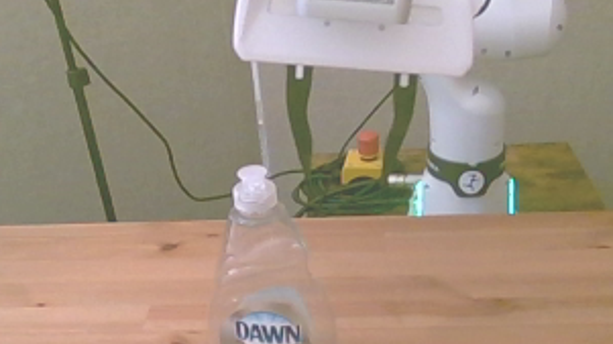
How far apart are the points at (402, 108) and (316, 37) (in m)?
0.091
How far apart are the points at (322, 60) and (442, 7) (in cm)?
10.4
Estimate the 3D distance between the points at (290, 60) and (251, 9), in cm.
4.9
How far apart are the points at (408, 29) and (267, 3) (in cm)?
11.4
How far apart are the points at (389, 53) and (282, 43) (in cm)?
8.8
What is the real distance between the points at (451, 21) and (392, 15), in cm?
4.7
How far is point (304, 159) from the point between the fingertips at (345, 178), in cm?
4.1
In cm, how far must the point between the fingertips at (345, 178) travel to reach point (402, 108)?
7.9
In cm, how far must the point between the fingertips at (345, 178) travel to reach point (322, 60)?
10.5
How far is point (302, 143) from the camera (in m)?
0.681
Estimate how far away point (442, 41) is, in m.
0.640
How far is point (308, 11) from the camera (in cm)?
63.9
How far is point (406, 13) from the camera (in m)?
0.636
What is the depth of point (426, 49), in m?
0.643
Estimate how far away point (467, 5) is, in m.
0.630
